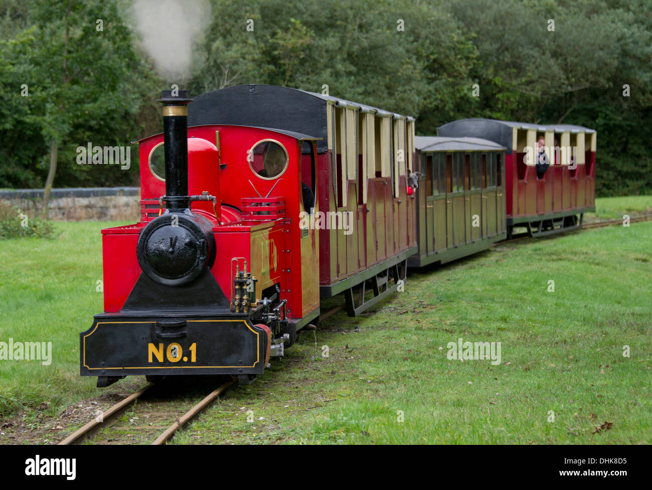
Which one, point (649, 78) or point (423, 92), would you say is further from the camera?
point (649, 78)

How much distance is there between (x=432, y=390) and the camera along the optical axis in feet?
23.6

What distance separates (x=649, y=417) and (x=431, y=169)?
9.48 metres

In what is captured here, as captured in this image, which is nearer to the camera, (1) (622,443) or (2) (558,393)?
(1) (622,443)

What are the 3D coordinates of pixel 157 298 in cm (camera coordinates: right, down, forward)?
(-150, 47, 701)

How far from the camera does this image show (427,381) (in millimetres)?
7559

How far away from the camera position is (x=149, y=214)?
771 cm

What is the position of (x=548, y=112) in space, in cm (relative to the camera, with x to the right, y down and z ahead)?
(1199, -715, 4244)

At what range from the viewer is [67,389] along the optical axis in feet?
24.6

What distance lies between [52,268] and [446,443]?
10.2m

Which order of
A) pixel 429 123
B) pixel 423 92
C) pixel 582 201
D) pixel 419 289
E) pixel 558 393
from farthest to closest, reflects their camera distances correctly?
pixel 429 123 > pixel 423 92 > pixel 582 201 > pixel 419 289 > pixel 558 393

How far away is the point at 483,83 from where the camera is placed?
39.0 m

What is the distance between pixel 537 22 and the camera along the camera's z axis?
3778 cm

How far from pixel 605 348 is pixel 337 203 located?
138 inches

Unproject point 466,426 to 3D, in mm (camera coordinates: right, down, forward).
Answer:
(1035, 1341, 5828)

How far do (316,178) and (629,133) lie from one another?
3705cm

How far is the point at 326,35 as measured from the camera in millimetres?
28719

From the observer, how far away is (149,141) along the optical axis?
8.17 meters

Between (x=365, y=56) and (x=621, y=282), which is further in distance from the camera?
(x=365, y=56)

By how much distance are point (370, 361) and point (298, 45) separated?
2032 centimetres

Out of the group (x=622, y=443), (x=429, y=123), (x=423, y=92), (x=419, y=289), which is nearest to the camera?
(x=622, y=443)

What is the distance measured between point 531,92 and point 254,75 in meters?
17.2
